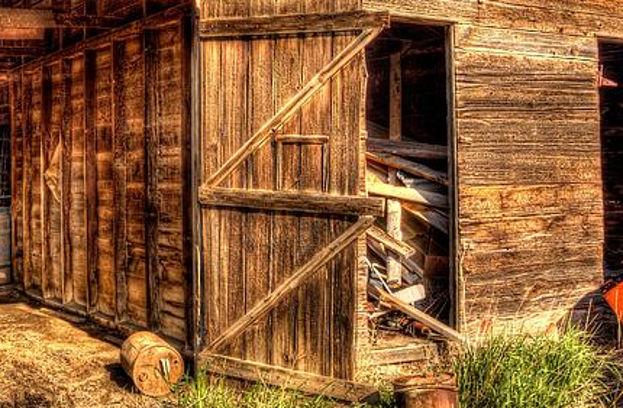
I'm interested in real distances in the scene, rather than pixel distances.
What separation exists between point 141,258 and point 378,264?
246cm

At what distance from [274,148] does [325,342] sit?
1591 millimetres

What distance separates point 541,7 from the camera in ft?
29.6

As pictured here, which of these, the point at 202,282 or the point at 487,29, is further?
the point at 487,29

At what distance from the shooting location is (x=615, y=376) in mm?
7224

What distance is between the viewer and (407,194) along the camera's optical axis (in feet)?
29.1

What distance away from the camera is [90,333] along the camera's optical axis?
9.33m

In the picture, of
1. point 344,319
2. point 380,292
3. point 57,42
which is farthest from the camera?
point 57,42

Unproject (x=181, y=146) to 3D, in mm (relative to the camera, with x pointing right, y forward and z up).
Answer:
(-1233, 7846, 544)

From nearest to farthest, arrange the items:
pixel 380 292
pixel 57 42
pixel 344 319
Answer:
pixel 344 319, pixel 380 292, pixel 57 42

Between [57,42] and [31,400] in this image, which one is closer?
[31,400]

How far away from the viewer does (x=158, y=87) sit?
27.0ft

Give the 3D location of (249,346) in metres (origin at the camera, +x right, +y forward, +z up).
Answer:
(-0.51, 6.95, -1.16)

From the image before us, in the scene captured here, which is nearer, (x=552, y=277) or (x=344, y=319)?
(x=344, y=319)

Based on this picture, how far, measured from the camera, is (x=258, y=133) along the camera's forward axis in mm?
6858

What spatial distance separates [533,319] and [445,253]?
1106 mm

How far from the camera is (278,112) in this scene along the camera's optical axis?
6.80m

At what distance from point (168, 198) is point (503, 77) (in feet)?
11.9

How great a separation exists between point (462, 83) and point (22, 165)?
6.73 m

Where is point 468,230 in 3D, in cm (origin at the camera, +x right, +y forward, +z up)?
(154, 845, -25)

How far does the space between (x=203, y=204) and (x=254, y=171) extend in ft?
1.86

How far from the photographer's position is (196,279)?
7.20 meters

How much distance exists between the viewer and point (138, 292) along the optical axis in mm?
8773
